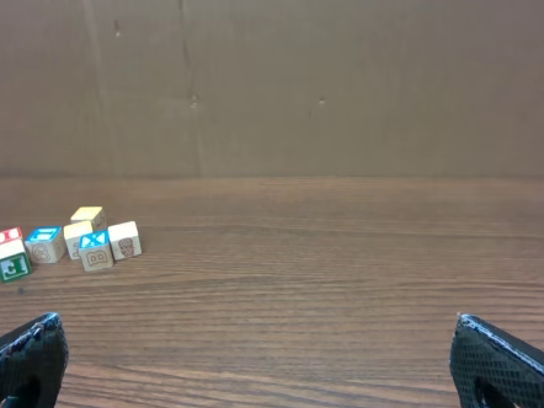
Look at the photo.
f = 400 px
In the gripper's forward direction, the gap from the tips to the pale whitish block at (124, 234) measures 31.1 centimeters.
In this image, the pale whitish block at (124, 234) sits on the gripper's left.
